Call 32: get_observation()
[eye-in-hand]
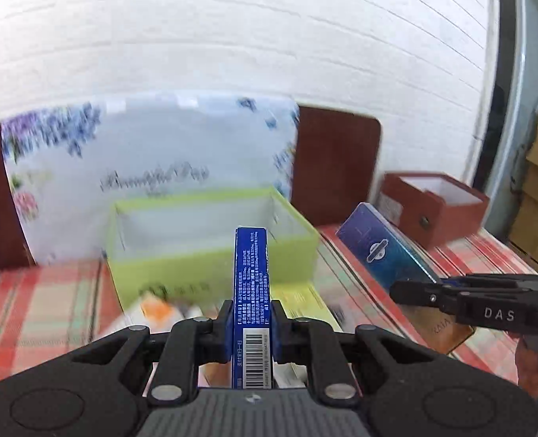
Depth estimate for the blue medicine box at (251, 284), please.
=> about 14.3 cm
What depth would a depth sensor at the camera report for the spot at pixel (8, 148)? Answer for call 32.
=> about 29.6 cm
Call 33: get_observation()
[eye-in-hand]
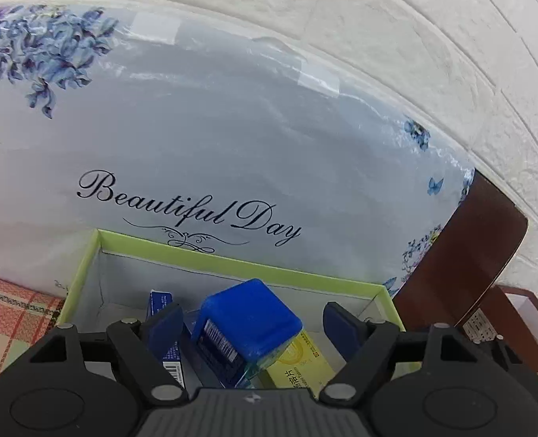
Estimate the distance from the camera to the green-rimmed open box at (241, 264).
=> about 23.8 cm
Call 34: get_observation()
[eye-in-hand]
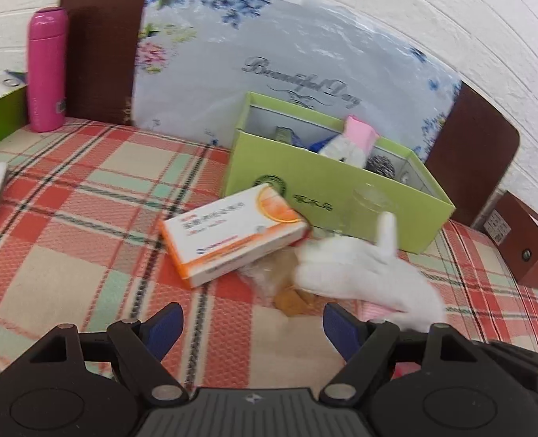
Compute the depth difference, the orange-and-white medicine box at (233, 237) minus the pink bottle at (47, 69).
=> about -4.6 cm
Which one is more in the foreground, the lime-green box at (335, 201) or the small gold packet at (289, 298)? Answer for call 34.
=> the small gold packet
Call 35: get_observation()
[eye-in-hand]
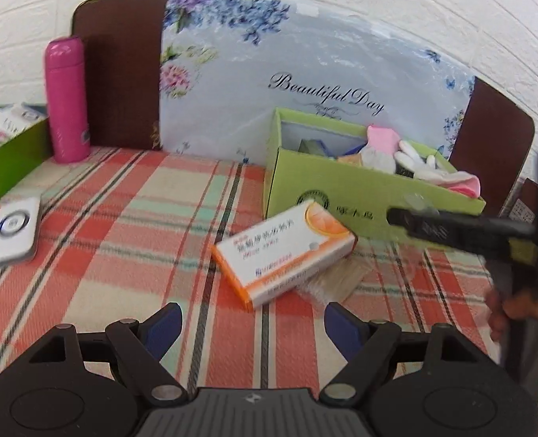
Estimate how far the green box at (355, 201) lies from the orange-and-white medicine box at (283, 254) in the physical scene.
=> about 11.4 cm
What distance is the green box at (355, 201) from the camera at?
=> about 31.2 cm
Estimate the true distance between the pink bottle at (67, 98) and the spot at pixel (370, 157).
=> about 43.6 cm
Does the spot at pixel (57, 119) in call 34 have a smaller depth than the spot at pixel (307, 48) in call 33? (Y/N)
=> N
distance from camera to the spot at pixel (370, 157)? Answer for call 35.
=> about 37.6 cm
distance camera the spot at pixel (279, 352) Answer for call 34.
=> about 21.1 cm
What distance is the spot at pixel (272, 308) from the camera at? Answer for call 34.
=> about 24.1 cm
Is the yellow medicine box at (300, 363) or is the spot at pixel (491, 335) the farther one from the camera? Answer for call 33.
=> the spot at pixel (491, 335)
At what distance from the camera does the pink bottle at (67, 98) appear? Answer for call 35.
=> about 32.3 cm
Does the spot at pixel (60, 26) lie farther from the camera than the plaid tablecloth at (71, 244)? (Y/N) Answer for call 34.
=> Y
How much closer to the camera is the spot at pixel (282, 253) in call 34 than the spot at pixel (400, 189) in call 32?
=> 34.6 cm
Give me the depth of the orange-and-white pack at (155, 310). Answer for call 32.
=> about 30.0 cm
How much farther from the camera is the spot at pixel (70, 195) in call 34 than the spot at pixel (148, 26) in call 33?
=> 12.3 cm
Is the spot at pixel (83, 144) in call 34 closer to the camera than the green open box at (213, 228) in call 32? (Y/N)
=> Y
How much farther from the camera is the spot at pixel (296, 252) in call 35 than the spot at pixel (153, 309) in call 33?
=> 4.4 cm
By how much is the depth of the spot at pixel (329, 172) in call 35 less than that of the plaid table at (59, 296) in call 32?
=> 5.0 cm
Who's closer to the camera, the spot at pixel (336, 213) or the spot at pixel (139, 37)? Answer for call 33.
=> the spot at pixel (139, 37)
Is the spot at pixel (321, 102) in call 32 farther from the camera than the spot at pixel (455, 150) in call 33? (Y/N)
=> Y
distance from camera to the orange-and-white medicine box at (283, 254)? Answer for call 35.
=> about 24.9 cm
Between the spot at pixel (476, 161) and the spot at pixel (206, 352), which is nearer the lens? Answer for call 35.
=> the spot at pixel (206, 352)
